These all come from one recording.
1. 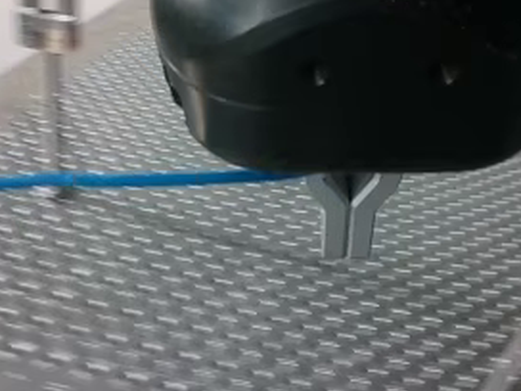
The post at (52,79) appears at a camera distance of 36.0 centimetres.
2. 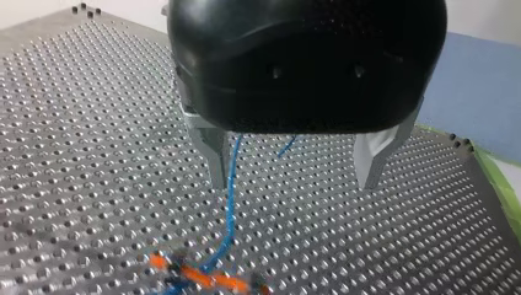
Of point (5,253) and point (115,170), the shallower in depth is point (5,253).
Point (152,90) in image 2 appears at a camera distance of 55.4 centimetres.
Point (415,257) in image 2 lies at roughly 42.4 centimetres from the camera.
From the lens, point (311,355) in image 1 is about 31.9 centimetres away.
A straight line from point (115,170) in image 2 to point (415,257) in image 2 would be 34.4 centimetres long.
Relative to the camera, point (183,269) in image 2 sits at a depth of 32.0 centimetres.
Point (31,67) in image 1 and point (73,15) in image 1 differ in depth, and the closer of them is point (73,15) in image 1.
